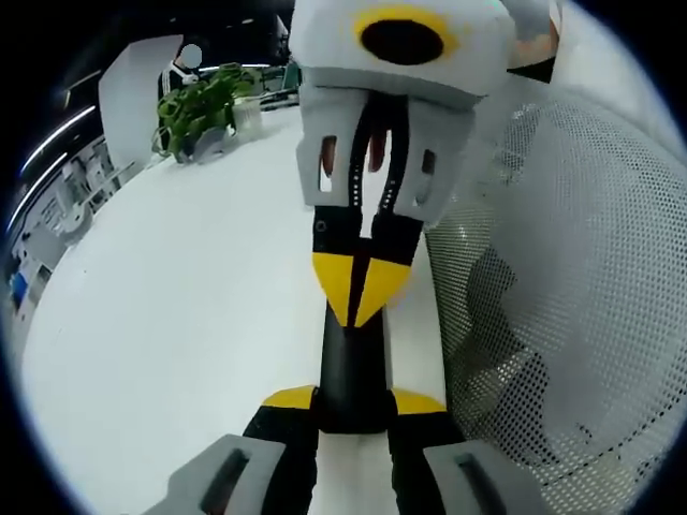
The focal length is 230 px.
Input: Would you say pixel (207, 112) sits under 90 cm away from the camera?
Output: yes
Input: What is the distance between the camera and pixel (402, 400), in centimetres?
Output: 8.6 cm
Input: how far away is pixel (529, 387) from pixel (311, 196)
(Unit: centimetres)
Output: 16.4 cm
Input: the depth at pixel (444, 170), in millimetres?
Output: 91 mm
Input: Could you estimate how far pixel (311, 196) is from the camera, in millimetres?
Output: 101 mm
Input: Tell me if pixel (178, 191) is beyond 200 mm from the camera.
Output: yes
